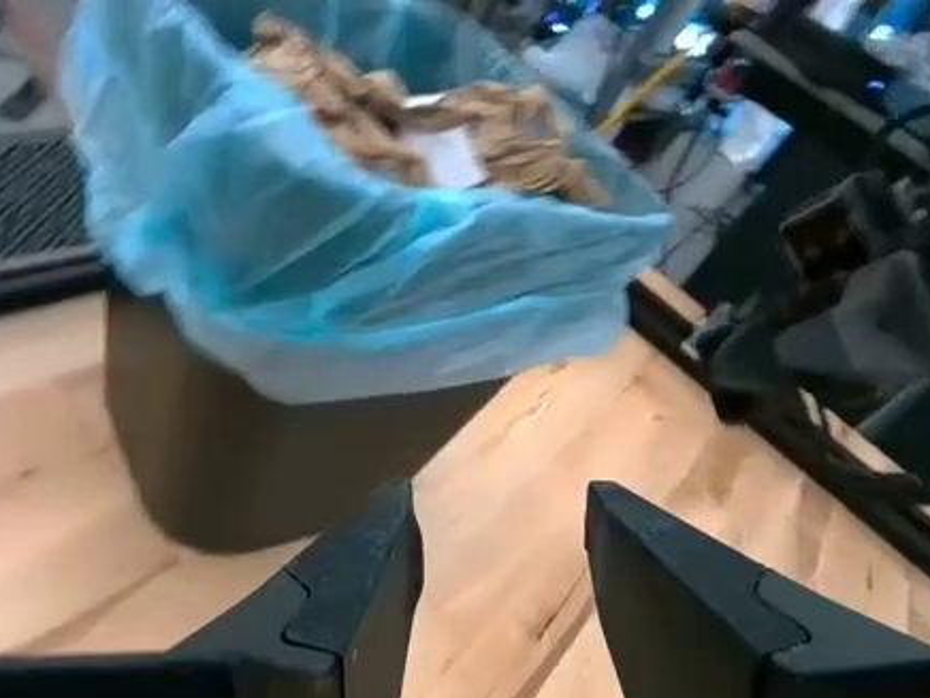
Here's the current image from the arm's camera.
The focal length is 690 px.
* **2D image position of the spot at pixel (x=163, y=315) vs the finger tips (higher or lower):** Higher
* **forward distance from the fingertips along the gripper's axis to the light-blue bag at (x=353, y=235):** 0.11 m
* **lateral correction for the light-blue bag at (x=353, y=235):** Left
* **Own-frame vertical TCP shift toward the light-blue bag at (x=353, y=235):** Up
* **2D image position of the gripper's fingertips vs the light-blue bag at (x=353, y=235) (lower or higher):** Lower
